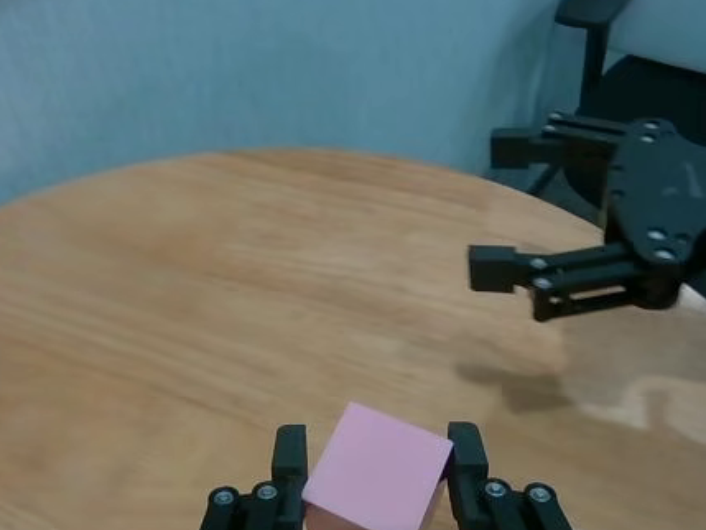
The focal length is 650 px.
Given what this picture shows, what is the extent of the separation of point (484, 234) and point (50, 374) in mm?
265

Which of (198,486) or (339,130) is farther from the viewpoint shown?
(339,130)

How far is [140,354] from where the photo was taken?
345mm

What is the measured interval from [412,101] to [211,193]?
52.8cm

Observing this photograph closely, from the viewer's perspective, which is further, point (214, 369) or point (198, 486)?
point (214, 369)

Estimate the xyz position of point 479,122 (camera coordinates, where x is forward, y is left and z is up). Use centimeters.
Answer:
(114.8, -22.3, 25.1)

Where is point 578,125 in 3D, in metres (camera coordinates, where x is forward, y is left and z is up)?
(0.294, -0.102, 0.063)

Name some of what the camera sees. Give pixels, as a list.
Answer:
- black office chair (608, 27)

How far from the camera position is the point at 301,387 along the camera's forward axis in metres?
0.328

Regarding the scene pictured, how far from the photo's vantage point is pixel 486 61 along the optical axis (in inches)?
41.89

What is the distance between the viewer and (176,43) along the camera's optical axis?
0.527 m

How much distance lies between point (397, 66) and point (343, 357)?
0.580 m

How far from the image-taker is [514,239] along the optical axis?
40.3cm

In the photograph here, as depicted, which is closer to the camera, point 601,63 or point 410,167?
point 410,167

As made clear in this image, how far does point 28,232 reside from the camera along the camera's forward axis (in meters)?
0.419

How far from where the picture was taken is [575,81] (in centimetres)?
130.9

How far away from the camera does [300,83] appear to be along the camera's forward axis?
68.2 centimetres

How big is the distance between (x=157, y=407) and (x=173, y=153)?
311 mm
